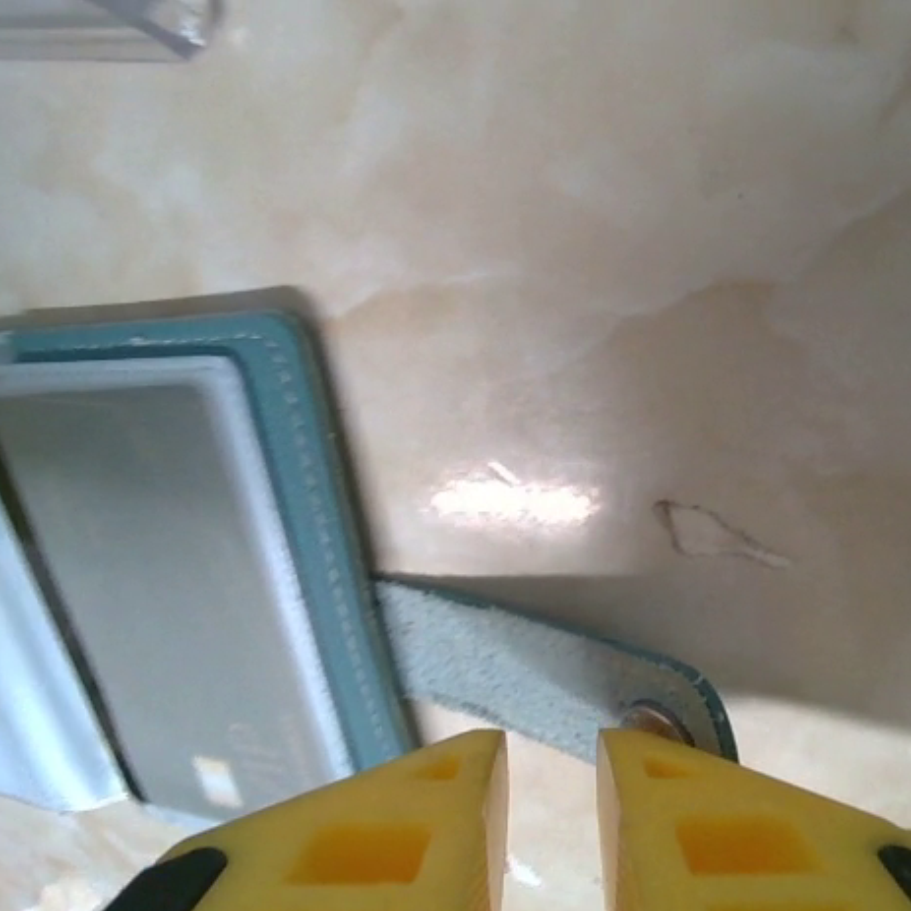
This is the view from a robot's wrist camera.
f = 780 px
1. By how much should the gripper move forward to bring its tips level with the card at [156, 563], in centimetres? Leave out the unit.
3.4
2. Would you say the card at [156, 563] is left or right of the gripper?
left
